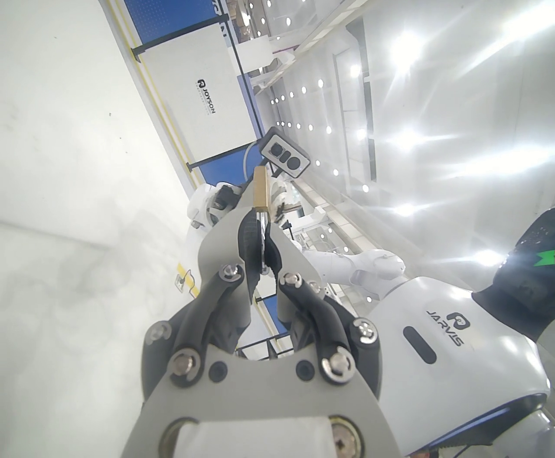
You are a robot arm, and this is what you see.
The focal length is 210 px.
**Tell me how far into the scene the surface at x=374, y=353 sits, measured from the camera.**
Approximately 0.068 m.

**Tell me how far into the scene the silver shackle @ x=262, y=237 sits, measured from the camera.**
Approximately 0.120 m.

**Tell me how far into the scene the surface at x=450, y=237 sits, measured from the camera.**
Approximately 3.929 m.

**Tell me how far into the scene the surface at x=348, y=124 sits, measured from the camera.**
Approximately 5.097 m.

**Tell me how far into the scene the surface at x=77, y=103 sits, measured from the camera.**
Approximately 0.290 m.

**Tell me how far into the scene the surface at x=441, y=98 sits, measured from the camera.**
Approximately 3.097 m.

